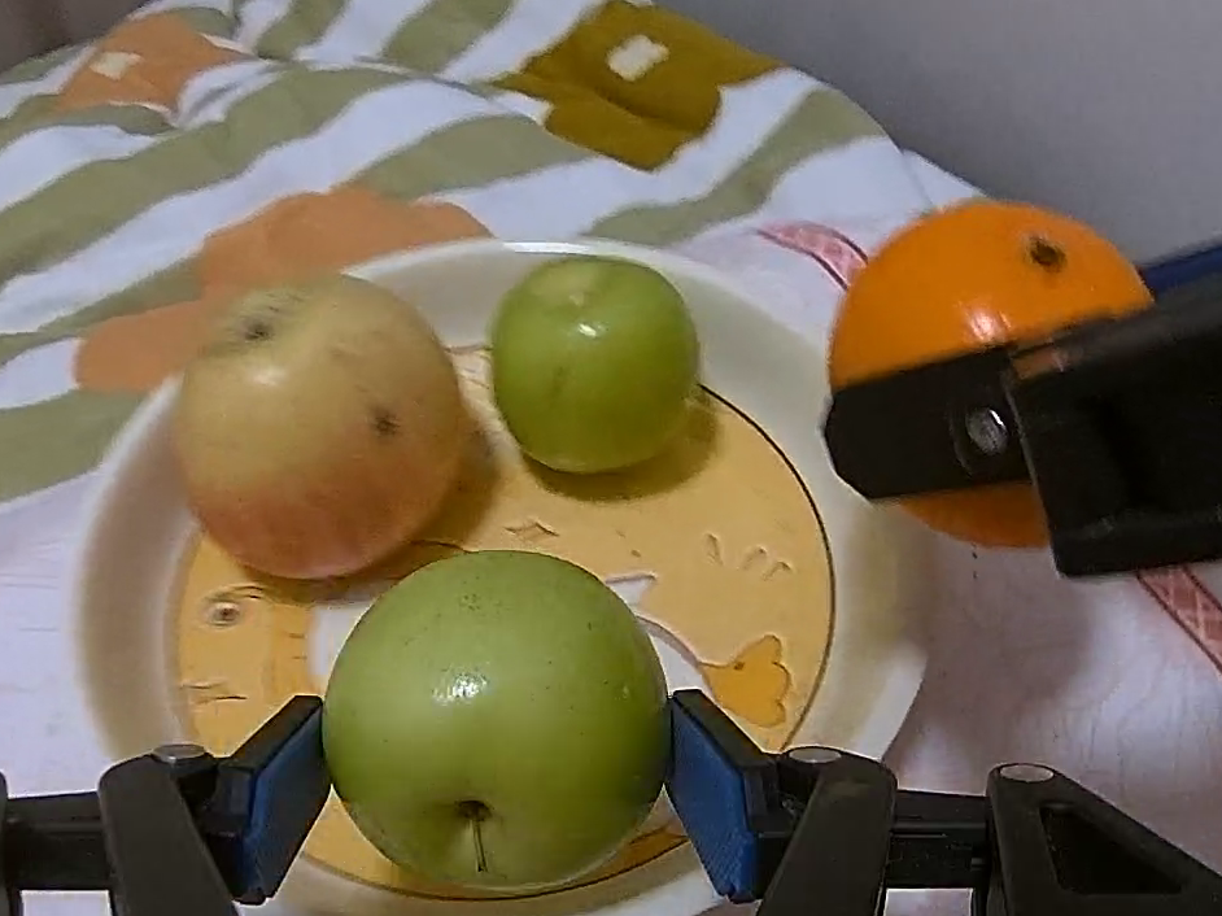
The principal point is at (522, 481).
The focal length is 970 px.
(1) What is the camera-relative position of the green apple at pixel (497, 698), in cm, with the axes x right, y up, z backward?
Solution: [0.0, -2.7, -12.7]
